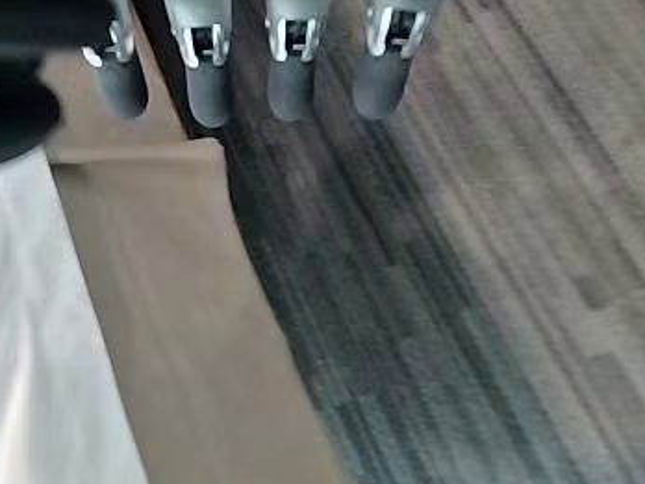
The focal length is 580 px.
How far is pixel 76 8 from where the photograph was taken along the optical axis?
58 millimetres

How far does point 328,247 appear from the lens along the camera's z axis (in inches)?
34.66

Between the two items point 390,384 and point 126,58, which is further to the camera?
point 390,384

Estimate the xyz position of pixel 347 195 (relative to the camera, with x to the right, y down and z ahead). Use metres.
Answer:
(0.035, -0.068, 0.867)

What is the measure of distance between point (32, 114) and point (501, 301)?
761mm

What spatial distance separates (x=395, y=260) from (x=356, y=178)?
128 mm

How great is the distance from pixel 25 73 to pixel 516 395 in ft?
2.58

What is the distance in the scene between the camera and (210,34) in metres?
0.15

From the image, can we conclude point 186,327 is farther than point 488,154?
No

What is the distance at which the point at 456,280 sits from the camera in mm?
801

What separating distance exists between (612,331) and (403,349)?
245 mm

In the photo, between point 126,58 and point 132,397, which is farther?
point 132,397

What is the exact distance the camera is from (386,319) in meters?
0.85

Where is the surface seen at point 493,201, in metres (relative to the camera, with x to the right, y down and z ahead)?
(0.209, -0.053, 0.774)

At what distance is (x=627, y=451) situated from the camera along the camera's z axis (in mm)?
722

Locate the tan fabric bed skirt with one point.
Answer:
(199, 381)

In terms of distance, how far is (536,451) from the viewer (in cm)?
76.9

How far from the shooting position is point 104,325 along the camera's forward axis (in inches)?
14.81
